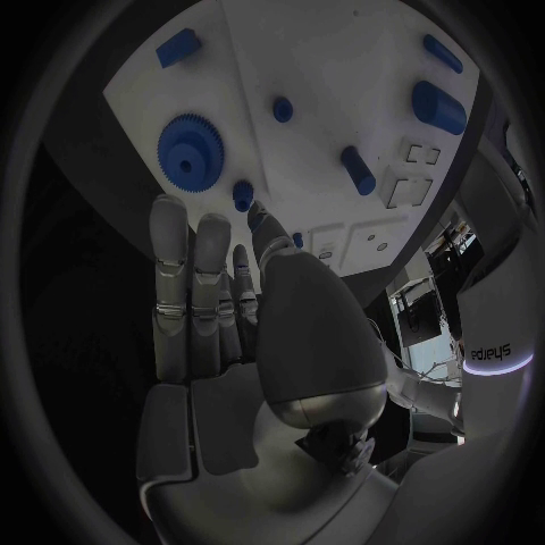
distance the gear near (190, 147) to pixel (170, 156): 20 millimetres
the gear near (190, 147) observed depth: 95 millimetres
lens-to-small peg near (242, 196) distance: 135 millimetres
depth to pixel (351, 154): 105 millimetres
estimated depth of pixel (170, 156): 97 millimetres
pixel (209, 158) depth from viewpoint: 111 millimetres
